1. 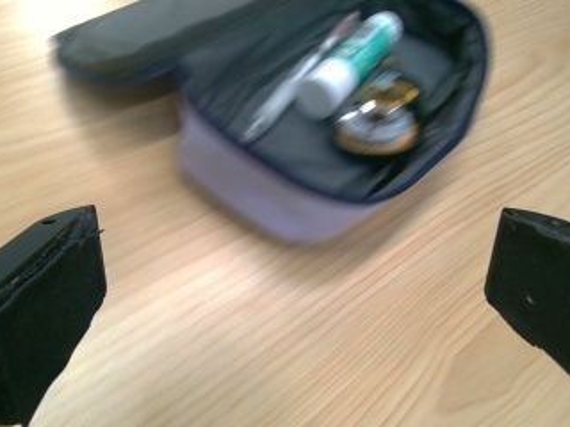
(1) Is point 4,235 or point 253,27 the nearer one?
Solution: point 4,235
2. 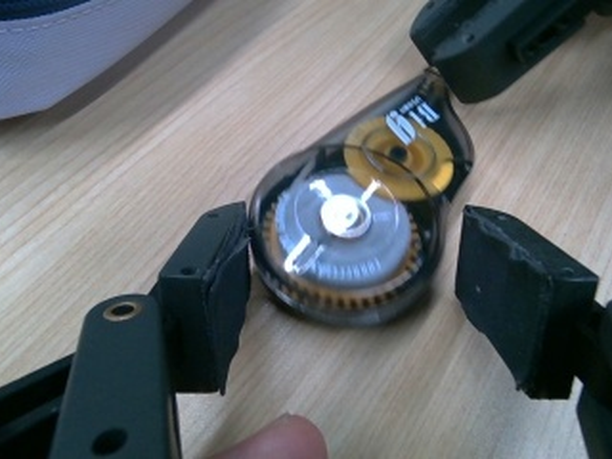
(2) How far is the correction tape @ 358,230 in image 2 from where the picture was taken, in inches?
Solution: around 4 inches
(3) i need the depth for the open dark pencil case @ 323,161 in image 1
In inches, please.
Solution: around 8 inches
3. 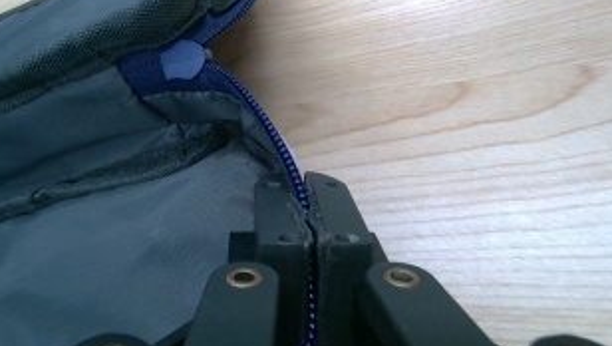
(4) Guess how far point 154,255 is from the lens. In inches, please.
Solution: around 5 inches
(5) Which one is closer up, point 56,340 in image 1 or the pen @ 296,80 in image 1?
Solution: point 56,340 in image 1
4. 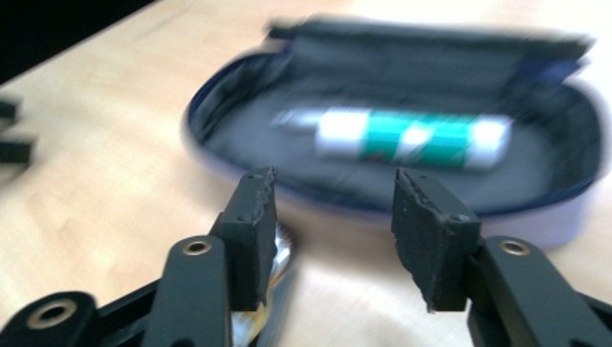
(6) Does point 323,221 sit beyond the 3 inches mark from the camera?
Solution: yes
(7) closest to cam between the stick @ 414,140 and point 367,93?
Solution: the stick @ 414,140
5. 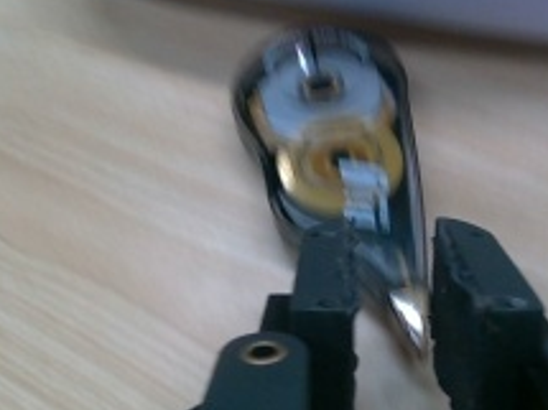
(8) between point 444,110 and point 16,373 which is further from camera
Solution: point 444,110
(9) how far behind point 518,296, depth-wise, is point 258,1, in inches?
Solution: around 5 inches
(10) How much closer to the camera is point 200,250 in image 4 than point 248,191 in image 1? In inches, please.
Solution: 4 inches
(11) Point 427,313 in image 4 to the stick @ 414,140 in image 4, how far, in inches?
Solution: around 3 inches
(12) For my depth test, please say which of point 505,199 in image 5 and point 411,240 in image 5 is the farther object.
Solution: point 505,199 in image 5
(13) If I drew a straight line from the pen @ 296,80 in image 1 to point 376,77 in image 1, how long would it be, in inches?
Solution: around 2 inches
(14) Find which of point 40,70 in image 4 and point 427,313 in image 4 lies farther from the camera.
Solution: point 40,70 in image 4
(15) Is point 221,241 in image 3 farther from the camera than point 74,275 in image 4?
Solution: no
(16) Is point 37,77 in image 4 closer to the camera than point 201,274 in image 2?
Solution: no
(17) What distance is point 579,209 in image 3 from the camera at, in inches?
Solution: around 5 inches
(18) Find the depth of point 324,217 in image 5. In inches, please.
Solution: around 5 inches
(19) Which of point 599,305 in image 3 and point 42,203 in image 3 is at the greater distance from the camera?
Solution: point 42,203 in image 3
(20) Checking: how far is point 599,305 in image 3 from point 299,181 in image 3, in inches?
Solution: around 3 inches
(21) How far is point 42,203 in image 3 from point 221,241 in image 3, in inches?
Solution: around 4 inches
